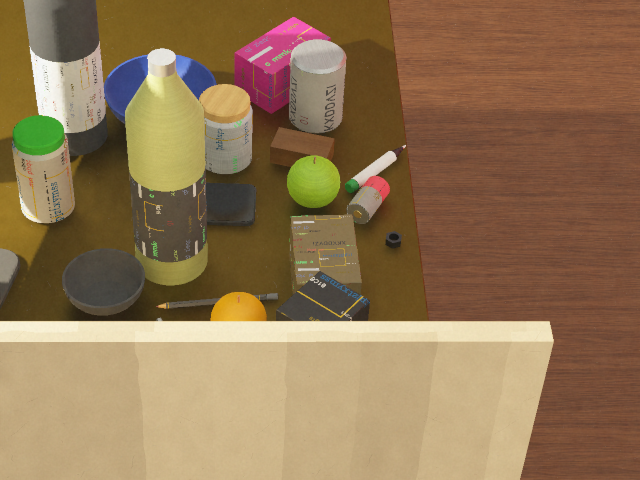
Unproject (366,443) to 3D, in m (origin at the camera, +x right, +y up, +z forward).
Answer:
(0.037, -0.164, 1.098)

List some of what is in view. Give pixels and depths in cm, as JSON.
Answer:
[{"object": "battery", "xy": [368, 199], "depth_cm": 173.0}, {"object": "block", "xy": [299, 146], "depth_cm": 180.2}]

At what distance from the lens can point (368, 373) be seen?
103.6cm

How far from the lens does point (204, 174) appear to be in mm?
1575

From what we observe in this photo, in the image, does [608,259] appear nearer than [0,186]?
No

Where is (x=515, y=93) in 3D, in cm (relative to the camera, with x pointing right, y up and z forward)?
(46.6, 34.9, 324.5)

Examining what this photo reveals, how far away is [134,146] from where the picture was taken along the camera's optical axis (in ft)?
4.970

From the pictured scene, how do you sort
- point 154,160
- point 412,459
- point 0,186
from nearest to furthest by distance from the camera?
point 412,459 < point 154,160 < point 0,186

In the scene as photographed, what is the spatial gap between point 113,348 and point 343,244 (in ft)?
2.115

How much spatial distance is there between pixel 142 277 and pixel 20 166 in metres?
0.208

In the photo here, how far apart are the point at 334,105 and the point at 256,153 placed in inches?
4.87

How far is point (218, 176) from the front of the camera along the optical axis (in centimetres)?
179.6

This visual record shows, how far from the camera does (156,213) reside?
1.570 meters

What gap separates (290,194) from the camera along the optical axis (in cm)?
174.5

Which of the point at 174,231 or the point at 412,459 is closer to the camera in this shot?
the point at 412,459

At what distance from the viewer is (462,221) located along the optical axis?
115.07 inches

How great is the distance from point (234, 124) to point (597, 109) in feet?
5.476

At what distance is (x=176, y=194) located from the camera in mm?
1550
